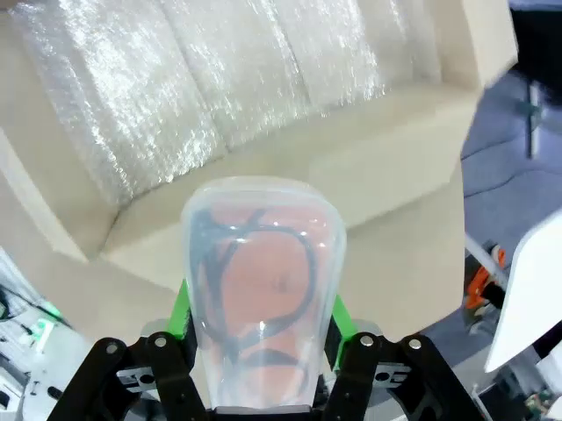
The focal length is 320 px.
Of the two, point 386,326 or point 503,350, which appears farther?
point 503,350

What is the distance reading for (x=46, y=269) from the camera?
337 millimetres

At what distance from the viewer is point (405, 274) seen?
43.9 centimetres

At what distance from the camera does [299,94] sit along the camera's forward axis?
28.3cm

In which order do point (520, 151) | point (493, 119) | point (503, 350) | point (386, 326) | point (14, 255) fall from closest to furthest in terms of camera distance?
point (14, 255) < point (386, 326) < point (503, 350) < point (493, 119) < point (520, 151)

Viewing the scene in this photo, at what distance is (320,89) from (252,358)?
0.243 m

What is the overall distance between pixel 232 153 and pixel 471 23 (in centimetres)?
24.9

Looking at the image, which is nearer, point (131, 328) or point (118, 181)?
point (118, 181)

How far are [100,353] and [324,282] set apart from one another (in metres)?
0.083

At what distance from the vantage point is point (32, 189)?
0.623 ft

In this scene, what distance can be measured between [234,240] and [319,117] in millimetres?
212

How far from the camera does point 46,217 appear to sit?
0.212 m

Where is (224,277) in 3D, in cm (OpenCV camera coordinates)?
(-2.0, 2.2, 11.1)

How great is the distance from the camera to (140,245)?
0.781 feet

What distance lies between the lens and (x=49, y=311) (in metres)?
0.539

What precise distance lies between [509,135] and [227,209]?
6.032 feet

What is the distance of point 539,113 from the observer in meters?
1.188

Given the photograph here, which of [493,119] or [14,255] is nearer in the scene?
[14,255]

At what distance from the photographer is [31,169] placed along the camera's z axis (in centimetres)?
18.3

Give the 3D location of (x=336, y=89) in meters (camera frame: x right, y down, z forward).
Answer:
(0.052, -0.120, 0.281)

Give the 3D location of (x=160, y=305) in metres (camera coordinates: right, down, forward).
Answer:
(-0.162, 0.119, 0.392)

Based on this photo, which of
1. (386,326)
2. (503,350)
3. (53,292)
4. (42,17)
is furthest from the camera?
(503,350)

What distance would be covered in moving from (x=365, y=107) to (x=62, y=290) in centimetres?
43.8
